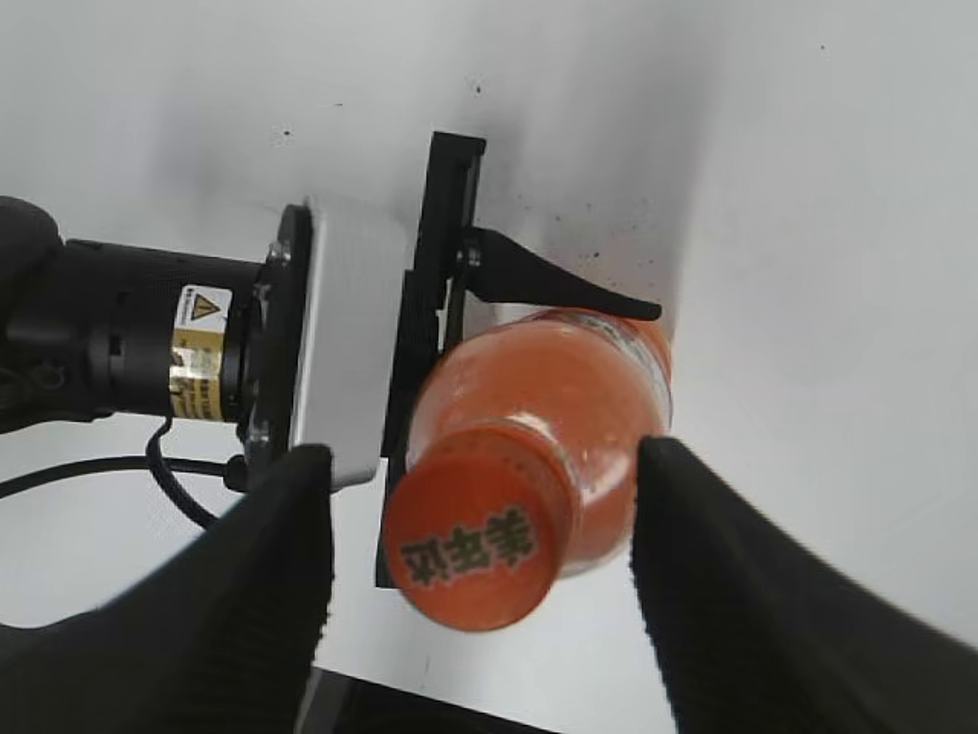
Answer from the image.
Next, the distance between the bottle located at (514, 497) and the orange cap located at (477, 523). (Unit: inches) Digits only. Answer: 0.3
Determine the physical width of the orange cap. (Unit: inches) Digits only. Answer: 1.2
